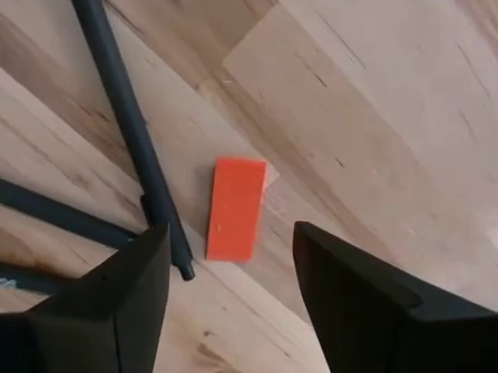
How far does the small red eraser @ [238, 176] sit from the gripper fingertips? 1.5 in
